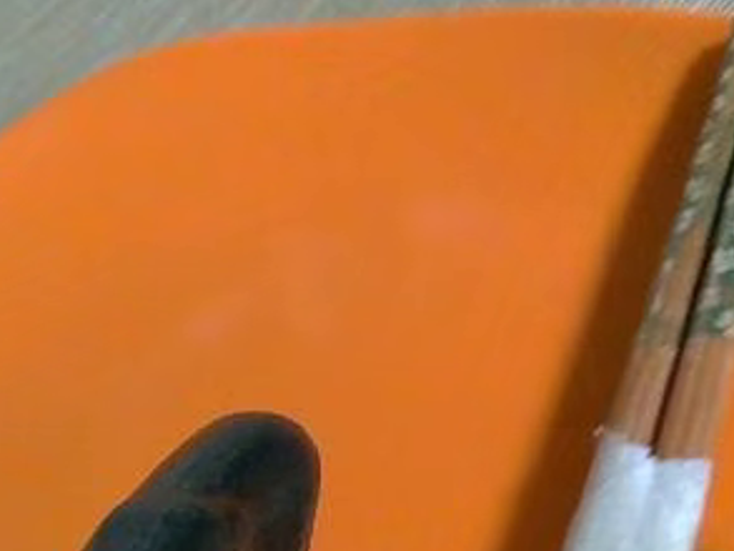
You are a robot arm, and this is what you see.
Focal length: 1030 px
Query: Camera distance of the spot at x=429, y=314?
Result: 15.0 cm
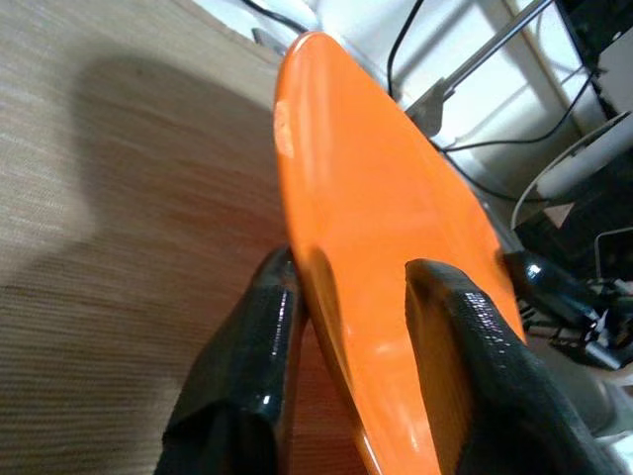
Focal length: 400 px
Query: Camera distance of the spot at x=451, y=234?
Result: 24.6 cm
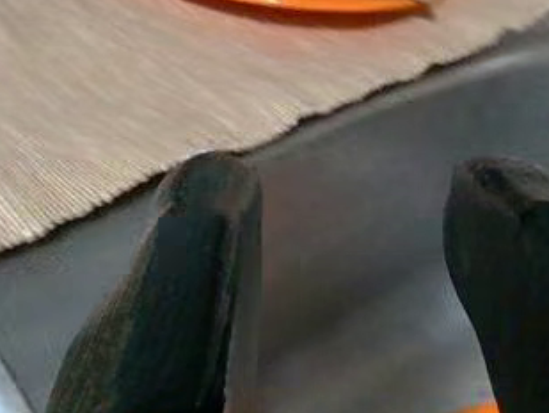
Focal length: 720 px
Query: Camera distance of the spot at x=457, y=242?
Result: 10.5 cm
